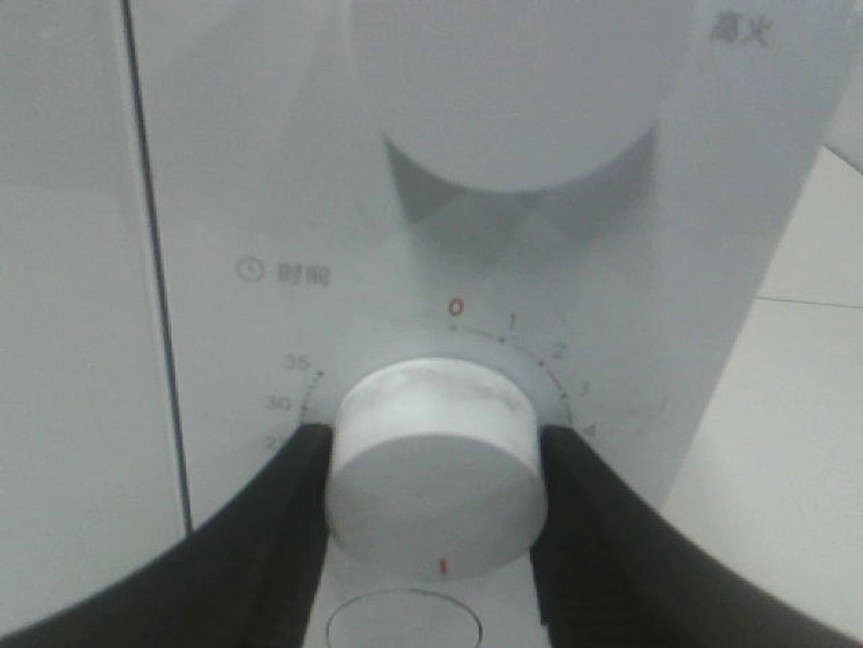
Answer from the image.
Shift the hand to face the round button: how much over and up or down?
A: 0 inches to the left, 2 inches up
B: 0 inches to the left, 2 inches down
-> B
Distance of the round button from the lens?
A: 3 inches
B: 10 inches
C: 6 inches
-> C
